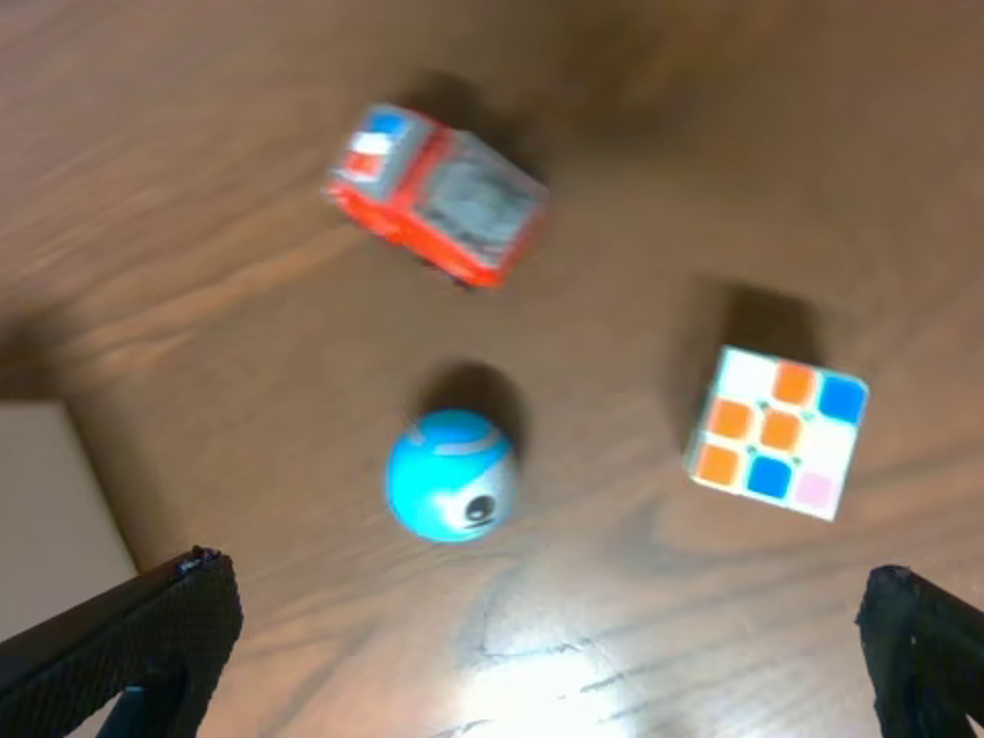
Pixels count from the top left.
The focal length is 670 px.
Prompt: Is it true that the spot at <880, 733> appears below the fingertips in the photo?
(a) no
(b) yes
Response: b

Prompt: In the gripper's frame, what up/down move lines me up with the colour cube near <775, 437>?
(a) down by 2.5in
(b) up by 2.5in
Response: a

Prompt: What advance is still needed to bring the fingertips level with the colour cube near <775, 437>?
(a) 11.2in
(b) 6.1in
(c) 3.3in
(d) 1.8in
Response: b

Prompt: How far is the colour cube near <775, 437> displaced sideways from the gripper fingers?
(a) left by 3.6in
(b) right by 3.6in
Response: b

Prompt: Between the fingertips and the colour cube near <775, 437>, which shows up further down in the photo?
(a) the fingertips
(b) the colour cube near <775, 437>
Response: a

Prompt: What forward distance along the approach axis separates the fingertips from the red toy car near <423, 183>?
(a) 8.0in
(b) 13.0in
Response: a

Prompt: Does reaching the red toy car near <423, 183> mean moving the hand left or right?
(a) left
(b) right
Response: a

